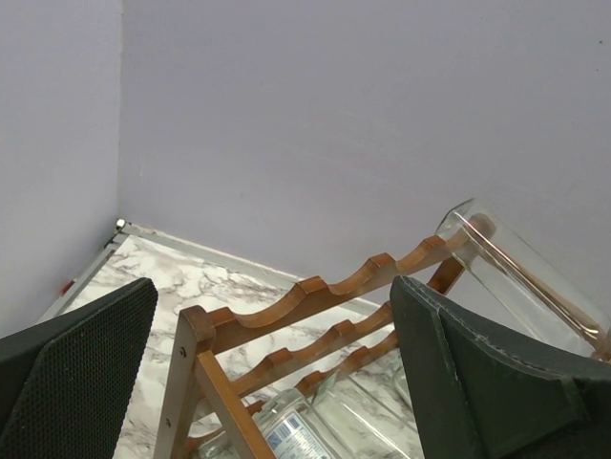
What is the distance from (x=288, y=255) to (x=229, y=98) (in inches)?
11.29

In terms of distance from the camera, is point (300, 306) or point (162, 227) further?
point (162, 227)

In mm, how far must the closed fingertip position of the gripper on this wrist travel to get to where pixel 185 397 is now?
220

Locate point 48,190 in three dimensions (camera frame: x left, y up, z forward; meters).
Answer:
(0.323, 0.049, 0.504)

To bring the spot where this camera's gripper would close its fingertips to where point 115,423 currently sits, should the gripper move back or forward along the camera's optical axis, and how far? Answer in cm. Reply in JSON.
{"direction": "back", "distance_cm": 3.6}

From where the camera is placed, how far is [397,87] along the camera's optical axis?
546mm

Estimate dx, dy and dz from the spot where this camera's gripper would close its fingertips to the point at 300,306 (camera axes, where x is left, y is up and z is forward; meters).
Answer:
(-0.007, -0.045, 0.205)

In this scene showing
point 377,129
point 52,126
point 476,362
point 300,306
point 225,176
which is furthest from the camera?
point 225,176

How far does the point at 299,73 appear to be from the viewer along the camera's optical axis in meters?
0.556

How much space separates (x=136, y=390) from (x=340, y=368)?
10.96 inches

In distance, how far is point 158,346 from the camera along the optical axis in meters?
0.555

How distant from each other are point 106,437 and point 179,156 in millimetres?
595

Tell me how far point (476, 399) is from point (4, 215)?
507 mm

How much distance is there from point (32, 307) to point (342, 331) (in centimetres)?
41.9

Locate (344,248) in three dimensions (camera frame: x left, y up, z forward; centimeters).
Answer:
(-6.5, -3.2, 70.6)

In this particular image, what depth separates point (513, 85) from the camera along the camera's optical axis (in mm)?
521

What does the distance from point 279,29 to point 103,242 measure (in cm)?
46.5

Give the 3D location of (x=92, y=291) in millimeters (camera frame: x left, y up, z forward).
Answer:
(314, -91, 593)

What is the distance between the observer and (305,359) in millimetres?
457

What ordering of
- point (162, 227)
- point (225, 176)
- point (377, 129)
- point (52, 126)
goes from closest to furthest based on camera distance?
1. point (52, 126)
2. point (377, 129)
3. point (225, 176)
4. point (162, 227)

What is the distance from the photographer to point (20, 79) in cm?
39.9

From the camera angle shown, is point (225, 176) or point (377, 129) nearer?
point (377, 129)

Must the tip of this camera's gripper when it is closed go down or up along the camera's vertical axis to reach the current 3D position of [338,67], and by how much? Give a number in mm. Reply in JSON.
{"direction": "up", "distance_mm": 233}

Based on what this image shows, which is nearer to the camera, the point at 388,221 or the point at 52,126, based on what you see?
the point at 52,126

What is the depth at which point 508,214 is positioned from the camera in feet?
2.046

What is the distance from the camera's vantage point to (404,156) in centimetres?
59.8

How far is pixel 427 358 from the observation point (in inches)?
4.56
